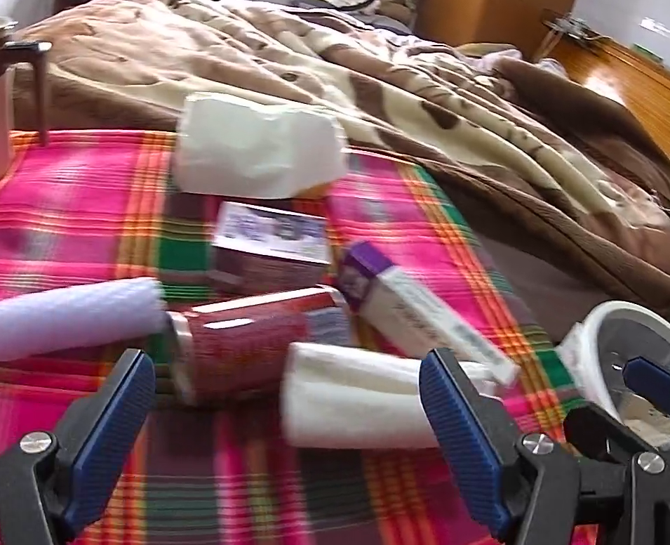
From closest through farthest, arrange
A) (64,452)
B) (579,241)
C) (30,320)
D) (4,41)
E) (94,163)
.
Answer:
1. (64,452)
2. (30,320)
3. (4,41)
4. (94,163)
5. (579,241)

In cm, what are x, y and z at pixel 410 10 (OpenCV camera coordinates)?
(48.9, -153.9, 221.6)

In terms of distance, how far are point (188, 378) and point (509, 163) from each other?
0.69m

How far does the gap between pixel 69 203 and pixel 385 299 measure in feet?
0.80

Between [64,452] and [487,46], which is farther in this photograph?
[487,46]

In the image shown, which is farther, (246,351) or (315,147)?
(315,147)

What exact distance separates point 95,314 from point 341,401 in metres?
0.13

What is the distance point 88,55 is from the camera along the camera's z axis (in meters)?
0.56

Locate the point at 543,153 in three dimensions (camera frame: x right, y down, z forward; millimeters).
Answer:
(420, -226, 767)

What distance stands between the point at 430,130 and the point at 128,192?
0.57 m

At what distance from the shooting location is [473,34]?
5.860ft

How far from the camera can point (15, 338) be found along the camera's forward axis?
6.90 inches

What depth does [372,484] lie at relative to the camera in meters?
0.20

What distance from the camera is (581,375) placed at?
315 millimetres

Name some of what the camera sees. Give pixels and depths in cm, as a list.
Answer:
- white foam roll [60, 319]: 18.8 cm
- small purple box [267, 241]: 26.4 cm
- long purple-and-white box [421, 312]: 25.4 cm
- folded white cloth [355, 404]: 18.5 cm
- brown blanket [362, 65]: 90.3 cm
- red can [253, 340]: 19.3 cm

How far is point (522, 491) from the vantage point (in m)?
0.07

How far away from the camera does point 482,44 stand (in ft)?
5.82

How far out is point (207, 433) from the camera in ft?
0.65
